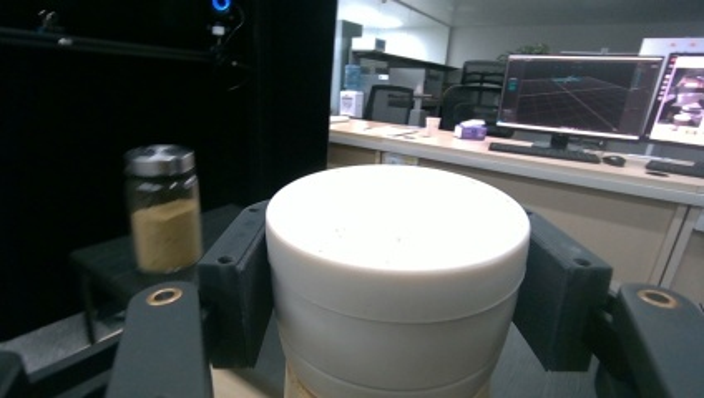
(1) Any idea how far the spot at pixel x=631, y=168 is from the wide round white lid at x=397, y=249? No need to be exact.
Solution: Roughly 167 cm.
(2) What's the camera's distance to the wide round white lid at x=397, y=249? No need to be exact.
Solution: Roughly 6 cm from the viewpoint.
(3) From the camera, how far is the spot at pixel x=558, y=179? No need to be exact.
Solution: Roughly 131 cm.
(4) What distance separates the spot at pixel x=555, y=252 from the camera? No need to be exact.
Solution: 7 cm.
